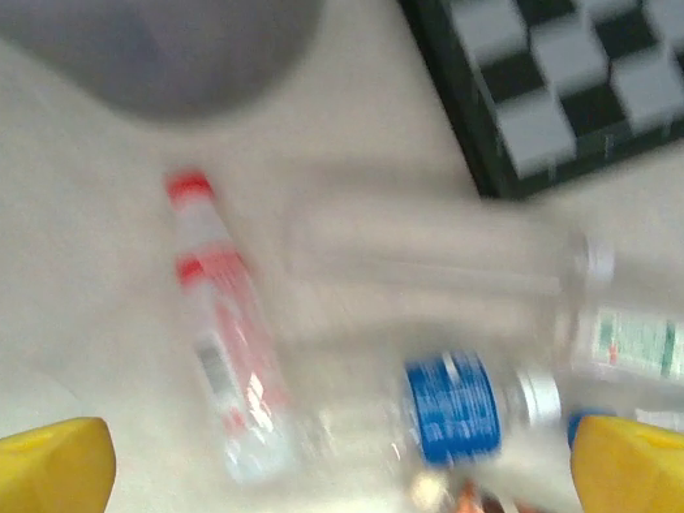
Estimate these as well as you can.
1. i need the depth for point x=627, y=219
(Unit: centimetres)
The depth of point x=627, y=219 is 36.2 cm.
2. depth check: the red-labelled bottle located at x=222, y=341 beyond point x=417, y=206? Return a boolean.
false
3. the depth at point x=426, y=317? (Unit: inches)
The range from the camera to point x=426, y=317 is 14.3 in.
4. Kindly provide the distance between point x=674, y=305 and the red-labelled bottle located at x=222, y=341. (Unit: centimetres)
In the real scene, point x=674, y=305 and the red-labelled bottle located at x=222, y=341 are separated by 30.8 cm, point to point.
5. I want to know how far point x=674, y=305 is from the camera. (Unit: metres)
From the viewpoint of this photo, point x=674, y=305 is 0.355 m away.
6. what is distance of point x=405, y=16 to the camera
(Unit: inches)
The distance between the lens and point x=405, y=16 is 14.8 in.
